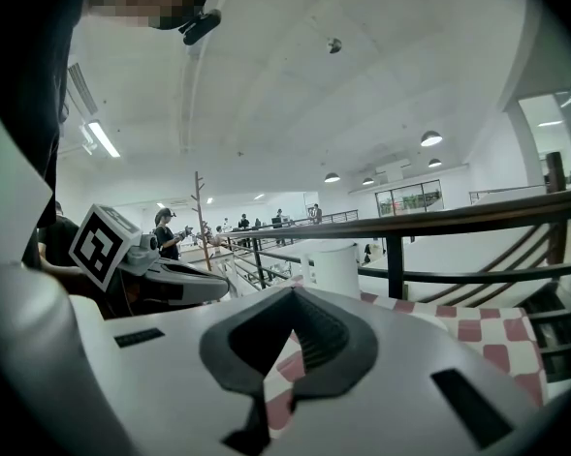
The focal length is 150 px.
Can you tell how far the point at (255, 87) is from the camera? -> 2.097 m
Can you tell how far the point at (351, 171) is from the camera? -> 5.591 m
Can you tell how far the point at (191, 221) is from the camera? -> 4.667 m
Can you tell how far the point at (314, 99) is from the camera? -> 2.470 m
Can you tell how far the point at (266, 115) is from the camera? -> 2.913 m
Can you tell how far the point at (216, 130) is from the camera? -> 3.068 m
